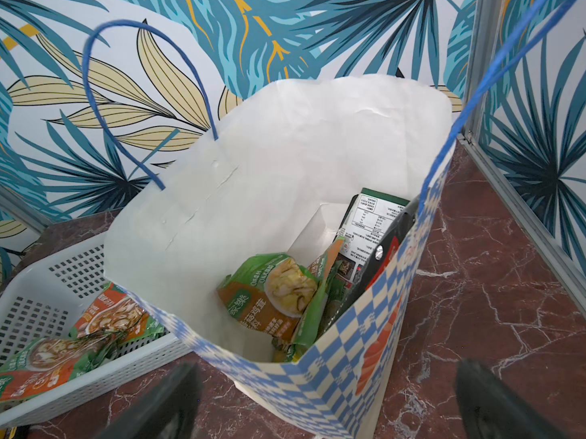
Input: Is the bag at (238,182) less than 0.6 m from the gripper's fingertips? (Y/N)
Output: Y.
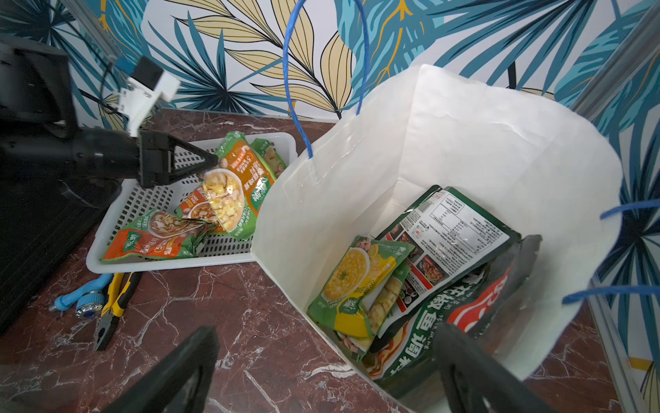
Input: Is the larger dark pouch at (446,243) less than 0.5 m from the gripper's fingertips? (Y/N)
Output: Y.
